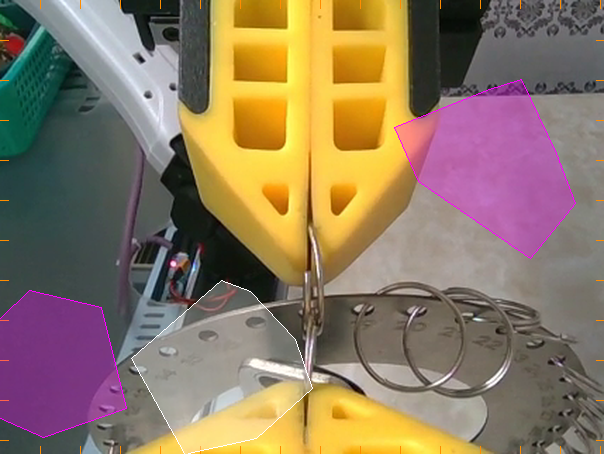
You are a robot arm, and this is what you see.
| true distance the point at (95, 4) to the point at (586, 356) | 0.43m |
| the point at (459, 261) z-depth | 0.47m |
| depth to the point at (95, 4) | 0.37m |
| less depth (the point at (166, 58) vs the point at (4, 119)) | The point at (166, 58) |
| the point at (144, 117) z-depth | 0.38m |
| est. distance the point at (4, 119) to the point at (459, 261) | 0.50m |
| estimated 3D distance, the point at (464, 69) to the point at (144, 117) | 0.27m |
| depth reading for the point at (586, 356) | 0.40m |
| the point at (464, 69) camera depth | 0.17m |
